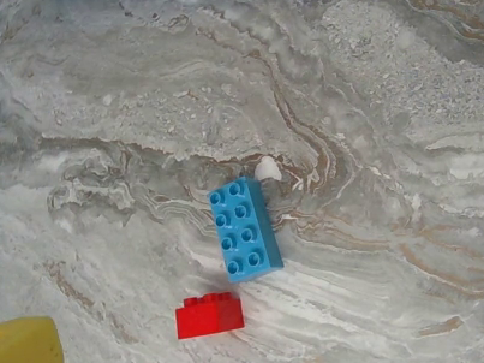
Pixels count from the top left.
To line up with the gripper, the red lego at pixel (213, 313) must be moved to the right in this image.
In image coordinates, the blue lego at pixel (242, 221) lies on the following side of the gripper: left.
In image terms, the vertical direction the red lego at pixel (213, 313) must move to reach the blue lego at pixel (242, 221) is up.
